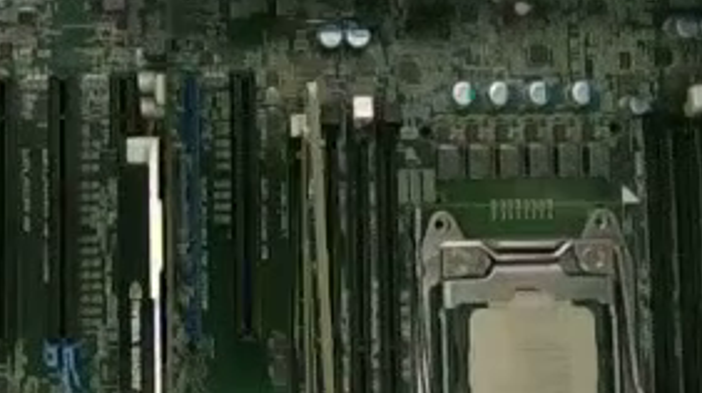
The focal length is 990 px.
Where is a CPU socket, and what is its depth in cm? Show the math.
Pixel: (528, 374)
Edge pixels: (415, 365), (637, 356)
Apparent span = sqrt((637 - 415)**2 + (365 - 356)**2) = 222 px
Physical span ~ 7.6 cm
Distance from the camera = focal length * physical span / apparent span = 990 * 7.6 / 222 = 33.9 cm
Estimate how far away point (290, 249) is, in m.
0.336
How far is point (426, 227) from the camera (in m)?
0.340
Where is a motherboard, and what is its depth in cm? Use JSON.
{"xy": [394, 222], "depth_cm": 33.6}
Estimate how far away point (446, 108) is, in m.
0.344
